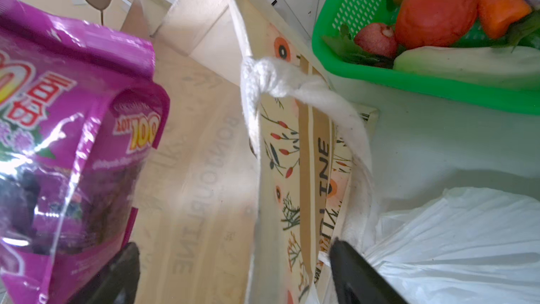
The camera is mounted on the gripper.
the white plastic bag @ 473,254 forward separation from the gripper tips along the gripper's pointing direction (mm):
68
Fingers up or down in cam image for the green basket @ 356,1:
up
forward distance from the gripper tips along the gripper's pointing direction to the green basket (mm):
303
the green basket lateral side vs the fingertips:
right
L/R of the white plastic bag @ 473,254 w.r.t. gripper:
right
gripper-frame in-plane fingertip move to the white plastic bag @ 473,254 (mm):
202 to the right and 100 down
